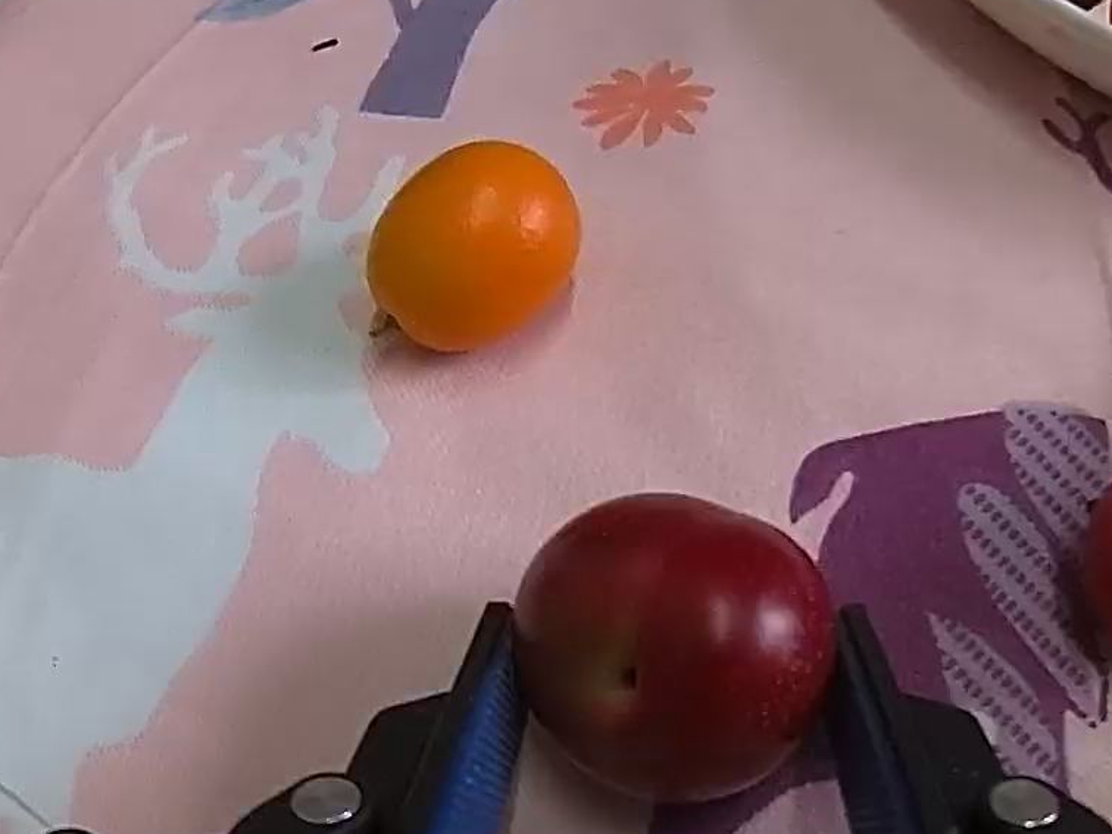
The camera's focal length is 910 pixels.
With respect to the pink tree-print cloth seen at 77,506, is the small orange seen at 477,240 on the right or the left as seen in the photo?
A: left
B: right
B
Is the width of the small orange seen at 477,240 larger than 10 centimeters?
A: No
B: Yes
A
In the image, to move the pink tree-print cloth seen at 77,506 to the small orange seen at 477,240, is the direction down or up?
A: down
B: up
B
